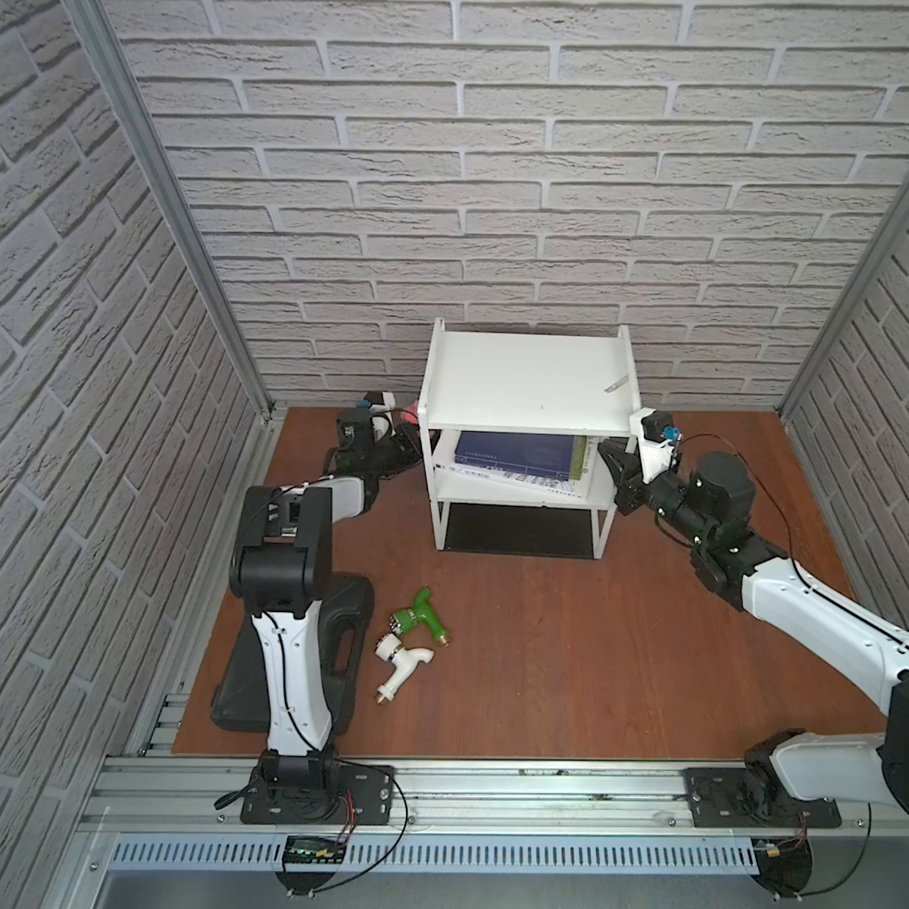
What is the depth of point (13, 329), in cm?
60.9
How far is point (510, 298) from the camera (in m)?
1.05
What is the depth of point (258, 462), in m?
1.16
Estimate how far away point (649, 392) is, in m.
1.24
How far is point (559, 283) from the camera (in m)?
1.03
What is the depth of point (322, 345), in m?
1.15
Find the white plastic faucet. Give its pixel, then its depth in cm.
(403, 660), 85.8 cm
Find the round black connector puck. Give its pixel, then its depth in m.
(785, 866), 0.712 m
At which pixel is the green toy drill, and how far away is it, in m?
(403, 621), 0.884 m
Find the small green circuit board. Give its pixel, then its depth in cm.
(297, 848), 73.5 cm
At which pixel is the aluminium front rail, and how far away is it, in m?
(535, 801), 0.767 m
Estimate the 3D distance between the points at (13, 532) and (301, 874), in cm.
55.0
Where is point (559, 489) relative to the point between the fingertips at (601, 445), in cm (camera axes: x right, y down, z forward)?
-5.4, 6.7, 6.1
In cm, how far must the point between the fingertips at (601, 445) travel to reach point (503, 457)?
16.0
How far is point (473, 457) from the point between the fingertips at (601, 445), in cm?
20.4
